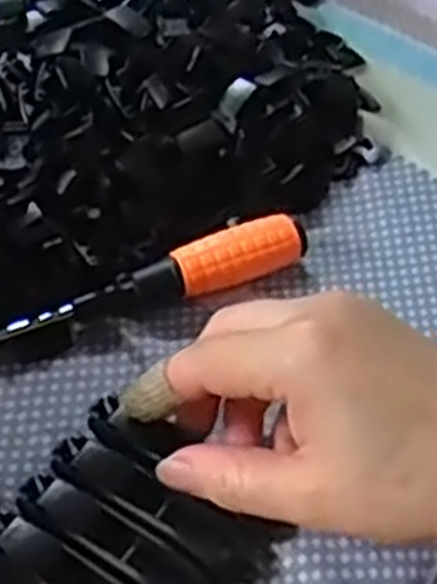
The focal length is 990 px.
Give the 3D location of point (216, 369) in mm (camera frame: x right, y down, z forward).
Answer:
(-1, 23, 302)

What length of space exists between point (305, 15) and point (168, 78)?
13.2 cm

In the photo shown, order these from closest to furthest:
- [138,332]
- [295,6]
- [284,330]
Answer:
[284,330]
[138,332]
[295,6]

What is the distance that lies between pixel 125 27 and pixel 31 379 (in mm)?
161

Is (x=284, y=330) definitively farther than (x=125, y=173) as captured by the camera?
No

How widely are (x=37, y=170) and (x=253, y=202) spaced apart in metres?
0.090

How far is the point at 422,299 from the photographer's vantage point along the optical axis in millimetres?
405

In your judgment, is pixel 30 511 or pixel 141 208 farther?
pixel 141 208

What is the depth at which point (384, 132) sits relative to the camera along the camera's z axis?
458mm

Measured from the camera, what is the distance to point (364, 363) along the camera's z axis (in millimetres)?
283

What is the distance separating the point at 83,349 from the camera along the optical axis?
37.3 centimetres

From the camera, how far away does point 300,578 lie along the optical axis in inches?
12.80

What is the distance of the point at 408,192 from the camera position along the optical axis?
438 mm

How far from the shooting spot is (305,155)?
1.410ft

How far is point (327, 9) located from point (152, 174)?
0.597 ft

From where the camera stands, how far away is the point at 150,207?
399mm

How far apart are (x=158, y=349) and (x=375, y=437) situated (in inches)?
4.68

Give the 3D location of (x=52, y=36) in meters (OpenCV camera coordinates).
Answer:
(-0.070, -0.109, 0.414)

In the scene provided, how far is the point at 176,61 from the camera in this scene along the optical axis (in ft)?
1.369

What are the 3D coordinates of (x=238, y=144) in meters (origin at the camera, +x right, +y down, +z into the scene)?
(0.008, -0.062, 0.412)

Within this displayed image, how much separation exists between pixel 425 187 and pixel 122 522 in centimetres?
21.2

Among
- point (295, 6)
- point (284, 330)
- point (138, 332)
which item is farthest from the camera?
point (295, 6)
